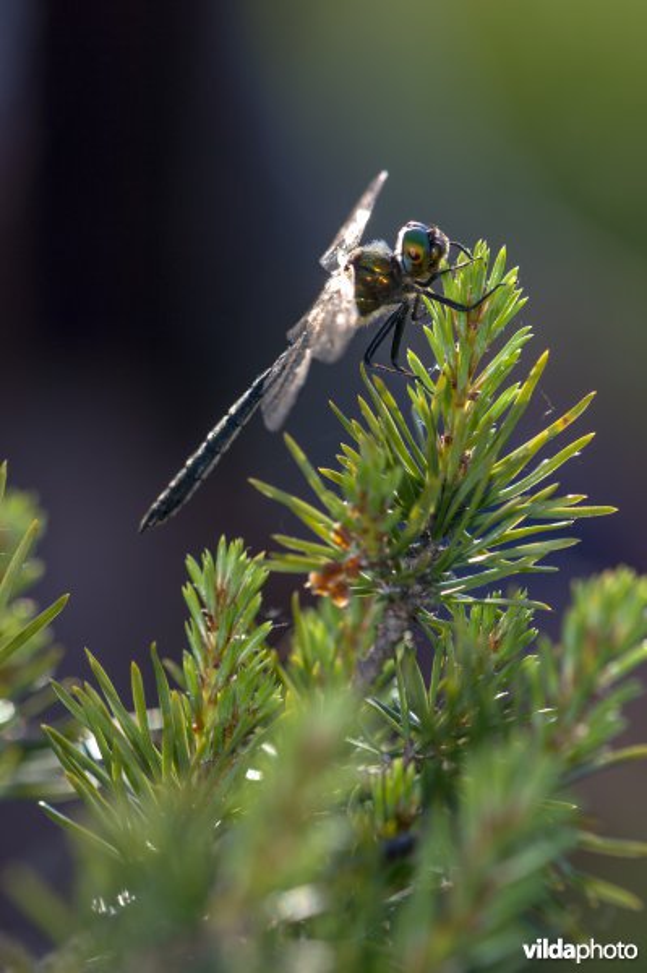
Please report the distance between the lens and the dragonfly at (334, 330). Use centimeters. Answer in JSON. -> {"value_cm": 16.8}
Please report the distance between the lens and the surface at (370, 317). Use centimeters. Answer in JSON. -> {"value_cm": 17.7}
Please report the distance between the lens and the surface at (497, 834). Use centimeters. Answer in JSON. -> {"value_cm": 9.2}
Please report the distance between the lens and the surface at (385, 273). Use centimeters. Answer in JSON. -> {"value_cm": 17.4}
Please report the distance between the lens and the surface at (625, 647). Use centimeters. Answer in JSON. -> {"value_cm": 9.8}
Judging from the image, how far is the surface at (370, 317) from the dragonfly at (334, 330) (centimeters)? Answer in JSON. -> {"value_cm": 1.0}
